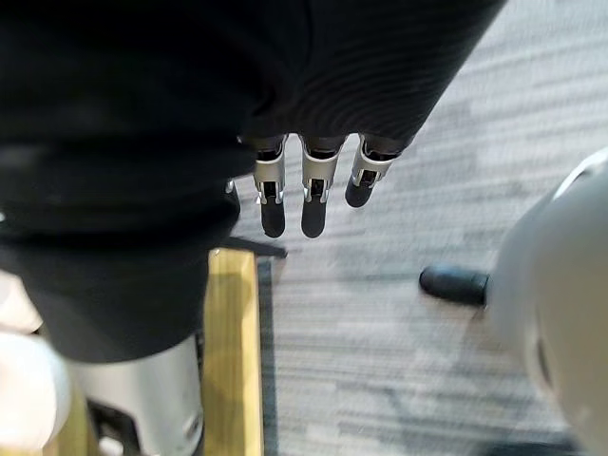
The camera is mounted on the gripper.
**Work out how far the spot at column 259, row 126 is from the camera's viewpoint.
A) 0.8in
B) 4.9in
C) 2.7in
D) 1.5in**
C

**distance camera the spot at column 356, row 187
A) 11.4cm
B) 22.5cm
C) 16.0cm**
C

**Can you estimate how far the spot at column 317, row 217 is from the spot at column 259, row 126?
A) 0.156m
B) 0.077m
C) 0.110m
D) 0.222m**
C

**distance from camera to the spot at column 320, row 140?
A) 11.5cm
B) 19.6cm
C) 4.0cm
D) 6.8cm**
A

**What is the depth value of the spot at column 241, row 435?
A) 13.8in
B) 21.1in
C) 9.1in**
B

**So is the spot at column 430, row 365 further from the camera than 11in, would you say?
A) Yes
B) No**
A

